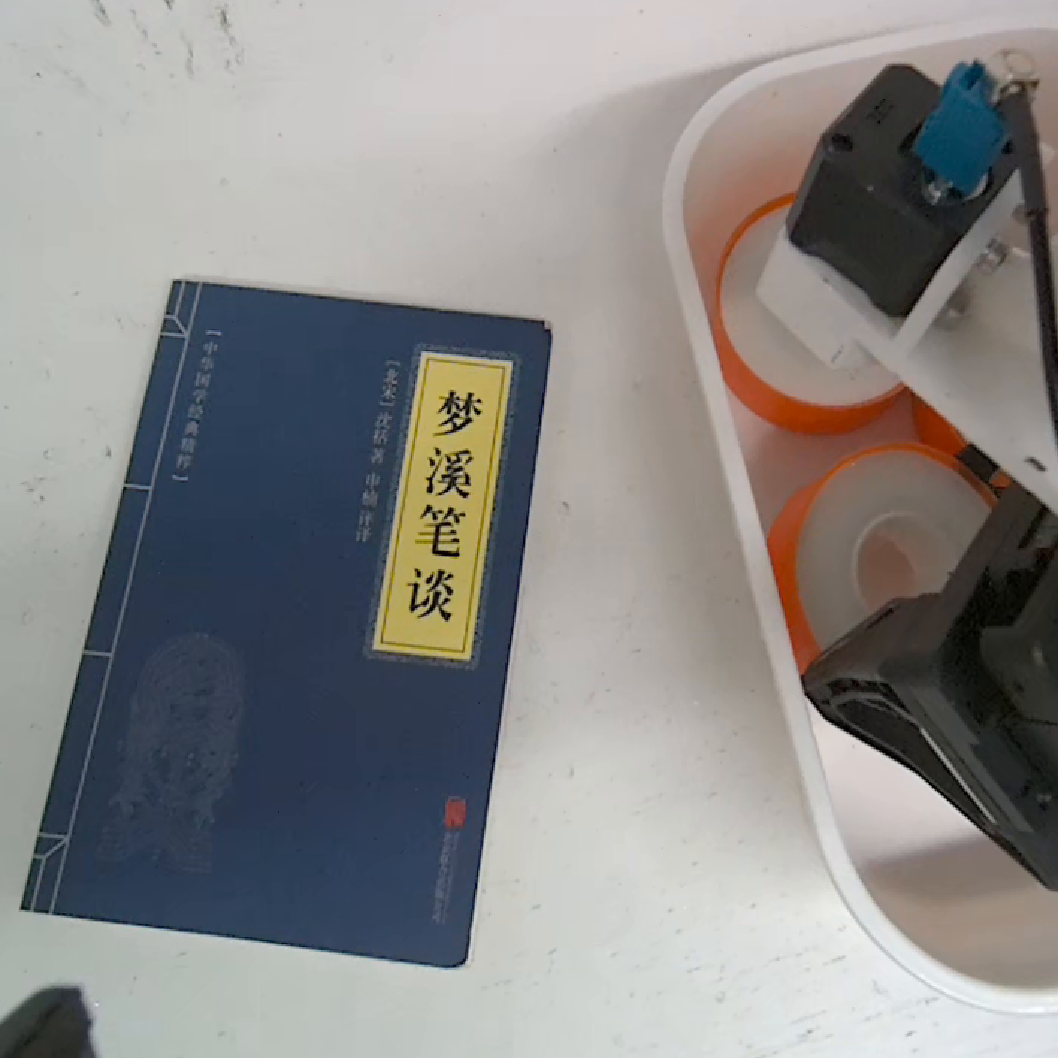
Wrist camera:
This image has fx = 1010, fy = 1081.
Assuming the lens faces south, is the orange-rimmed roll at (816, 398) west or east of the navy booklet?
West.
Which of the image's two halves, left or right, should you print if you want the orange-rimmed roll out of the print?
Left.
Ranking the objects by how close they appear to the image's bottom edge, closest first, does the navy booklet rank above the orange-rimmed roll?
Yes.
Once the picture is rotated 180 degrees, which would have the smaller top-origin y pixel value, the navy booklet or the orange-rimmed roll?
The navy booklet.
